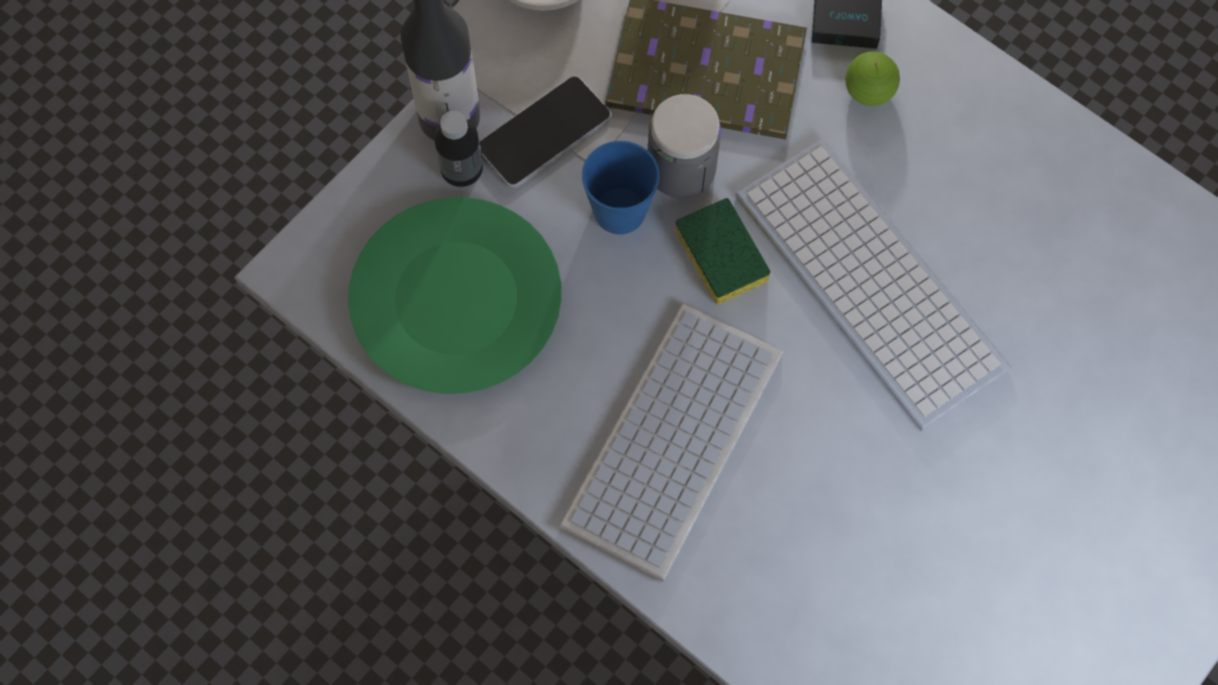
Input: Could you estimate how far the book near (x=708, y=65) is from the camera? Tell me briefly.
Output: Estimated at 6.6 ft.
Input: what's the real distance the bottle near (x=458, y=149) to the book near (x=708, y=65)
Tell me briefly.
Output: About 1.1 ft.
Input: Not the pixel distance, the real one: how far is point (x=1085, y=640) from point (x=653, y=452)? Tell me briefly.
Output: My estimate is 1.7 ft.
Input: Distance of the sponge near (x=722, y=250) from camera < 4 ft?
Output: no
Input: distance camera point (x=573, y=111)
Tell me briefly.
Output: The camera is 6.6 ft from point (x=573, y=111).
Input: What depth would a depth sensor at the camera report for the jar near (x=684, y=145)? Tell me briefly.
Output: It's 6.1 ft away.
